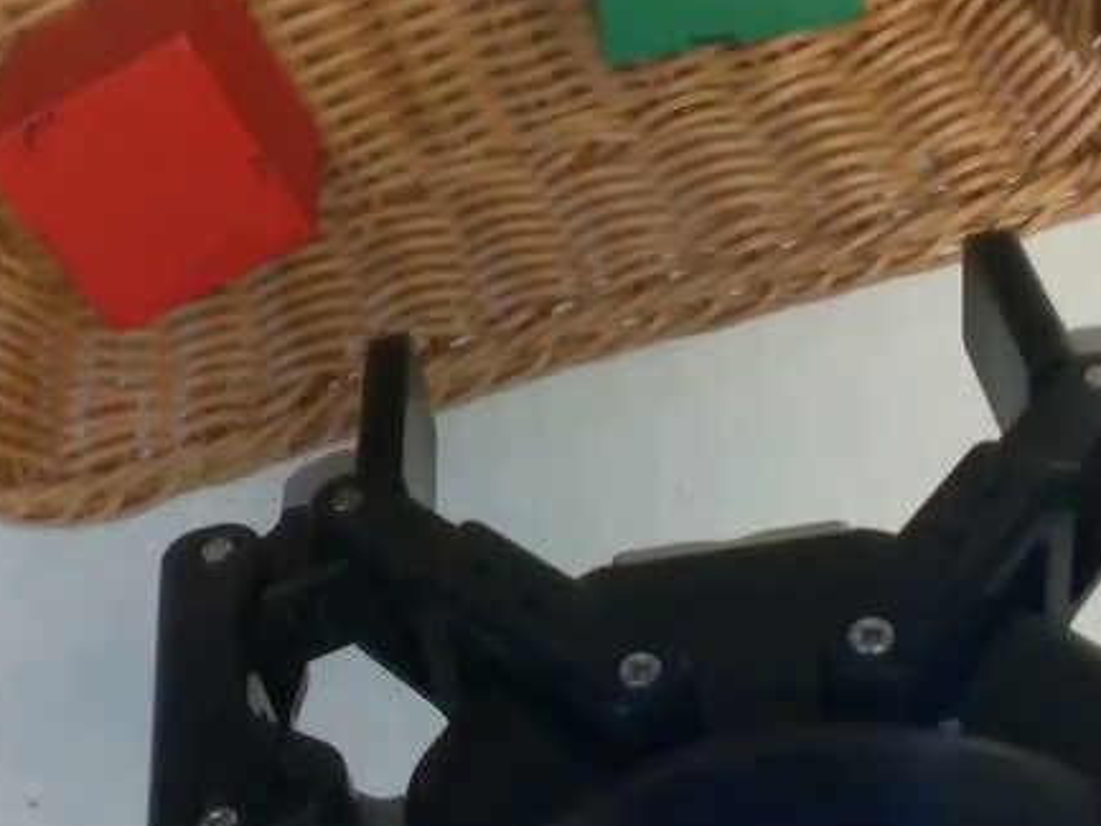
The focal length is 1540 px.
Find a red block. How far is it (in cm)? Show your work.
Pixel: (156, 135)
Endpoints: (67, 12), (232, 281)
Size in the image = √((232 − 67)² + (281 − 12)²) = 316 px
Actual size ≈ 6.7 cm
Depth = focal length × actual size / size in the image = 1540 × 6.7 / 316 = 32.7 cm
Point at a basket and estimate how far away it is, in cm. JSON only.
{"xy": [497, 273], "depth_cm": 35.1}
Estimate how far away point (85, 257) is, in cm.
31.3
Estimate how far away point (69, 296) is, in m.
0.380
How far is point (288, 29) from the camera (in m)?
0.339
